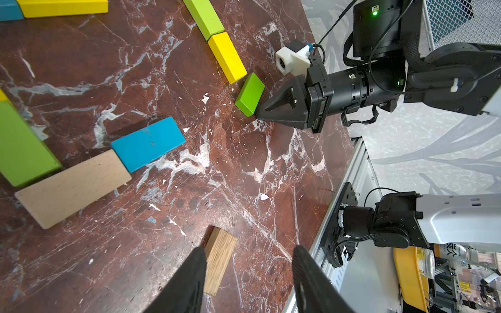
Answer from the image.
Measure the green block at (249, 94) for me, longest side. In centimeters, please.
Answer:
6.3 cm
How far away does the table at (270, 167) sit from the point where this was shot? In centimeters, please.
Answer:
29.7 cm
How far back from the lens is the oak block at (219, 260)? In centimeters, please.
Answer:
20.0 cm
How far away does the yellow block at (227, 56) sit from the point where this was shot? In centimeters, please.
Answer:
24.7 cm
